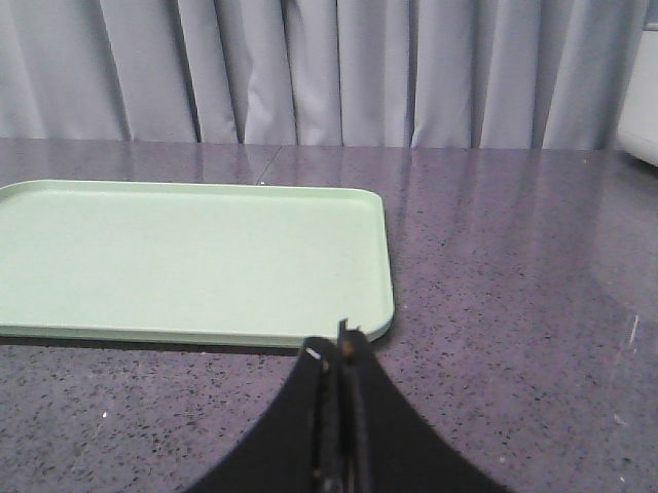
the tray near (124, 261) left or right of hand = left
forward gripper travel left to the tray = 249 millimeters
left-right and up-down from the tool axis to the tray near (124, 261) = left: 154 millimeters; down: 81 millimeters
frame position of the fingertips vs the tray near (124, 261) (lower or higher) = lower
